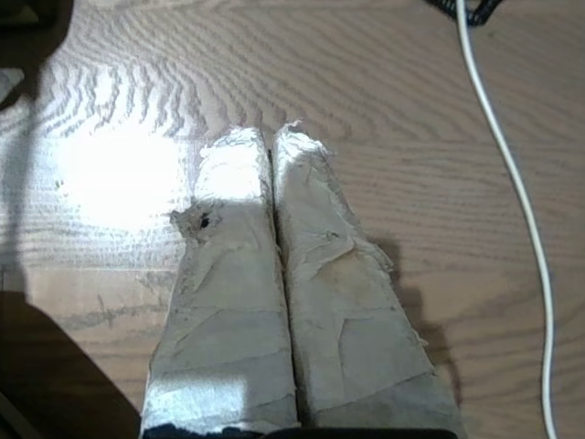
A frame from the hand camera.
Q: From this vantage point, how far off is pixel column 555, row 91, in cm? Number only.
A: 64.1
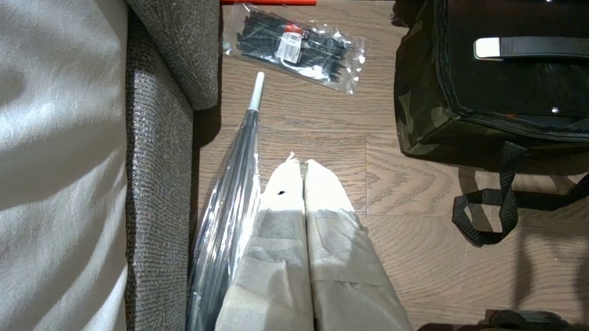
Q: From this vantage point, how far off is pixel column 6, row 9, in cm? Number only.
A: 18.4
